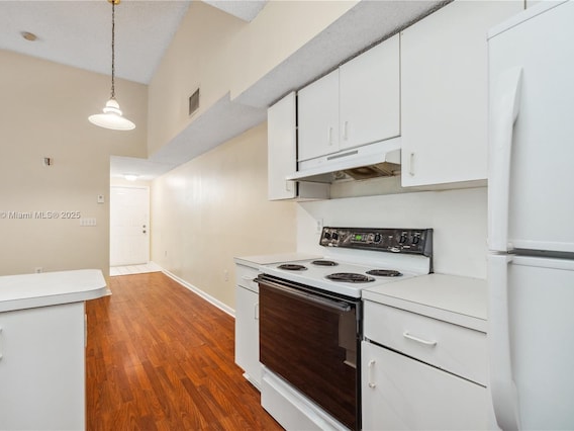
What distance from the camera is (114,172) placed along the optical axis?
19.5 feet

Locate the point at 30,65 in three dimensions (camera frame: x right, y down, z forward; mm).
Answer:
(-3683, -2157, 3962)

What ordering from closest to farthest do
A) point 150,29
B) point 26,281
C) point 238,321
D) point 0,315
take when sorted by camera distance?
point 0,315 → point 26,281 → point 238,321 → point 150,29

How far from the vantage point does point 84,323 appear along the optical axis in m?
1.31

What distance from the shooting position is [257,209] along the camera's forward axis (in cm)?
313

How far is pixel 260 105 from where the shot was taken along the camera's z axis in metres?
2.43

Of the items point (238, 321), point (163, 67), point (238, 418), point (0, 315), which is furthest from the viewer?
point (163, 67)

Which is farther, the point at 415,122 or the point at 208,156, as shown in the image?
the point at 208,156

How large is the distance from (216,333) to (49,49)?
173 inches

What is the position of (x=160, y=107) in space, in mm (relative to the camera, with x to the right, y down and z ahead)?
(-1875, -1588, 4158)

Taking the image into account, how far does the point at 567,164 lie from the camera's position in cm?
62

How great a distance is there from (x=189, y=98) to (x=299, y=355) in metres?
2.82

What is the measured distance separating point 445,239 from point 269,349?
1228 mm

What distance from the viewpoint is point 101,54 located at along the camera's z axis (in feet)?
12.9

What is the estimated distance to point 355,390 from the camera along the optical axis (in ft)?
4.26

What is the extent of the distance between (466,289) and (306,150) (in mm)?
1271

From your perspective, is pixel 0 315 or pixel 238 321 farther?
pixel 238 321

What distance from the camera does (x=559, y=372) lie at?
635mm

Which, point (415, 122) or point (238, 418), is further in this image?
point (238, 418)

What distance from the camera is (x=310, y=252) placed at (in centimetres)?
244

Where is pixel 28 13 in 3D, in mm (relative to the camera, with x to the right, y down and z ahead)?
(-2901, -2265, 3096)

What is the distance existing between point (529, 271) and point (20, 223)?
211 inches

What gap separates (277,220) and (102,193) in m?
3.31
